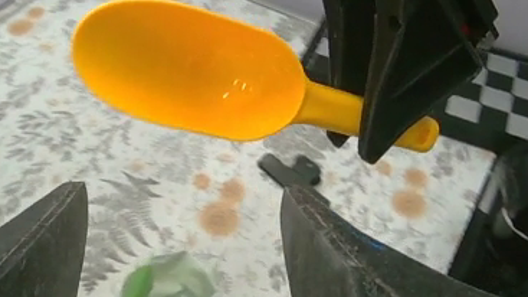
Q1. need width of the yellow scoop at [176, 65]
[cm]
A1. approximately 5.9 centimetres

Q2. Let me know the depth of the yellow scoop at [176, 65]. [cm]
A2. approximately 27.7 centimetres

